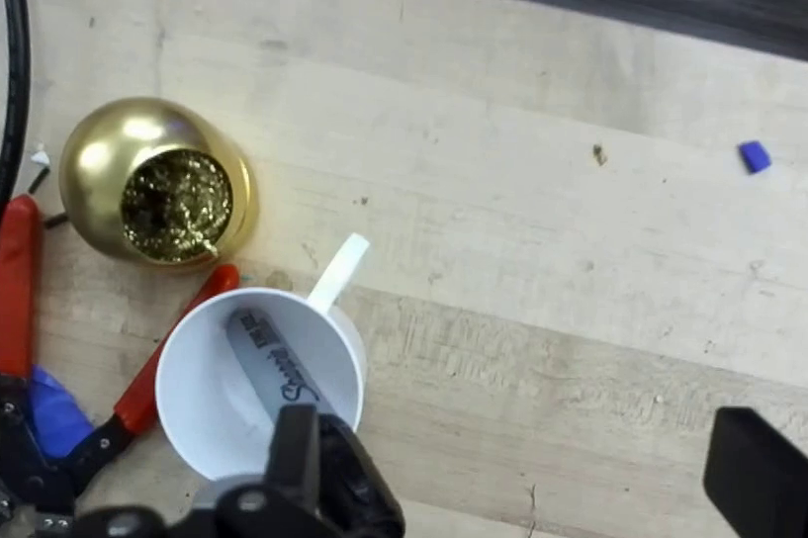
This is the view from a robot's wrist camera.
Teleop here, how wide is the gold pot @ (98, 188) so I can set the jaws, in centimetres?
7.9 cm
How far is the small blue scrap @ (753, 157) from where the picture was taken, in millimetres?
313 mm
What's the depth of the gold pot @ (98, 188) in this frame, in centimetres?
26.4 cm
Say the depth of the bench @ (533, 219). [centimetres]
32.2 cm
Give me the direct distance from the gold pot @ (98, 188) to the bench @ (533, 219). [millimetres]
180 mm
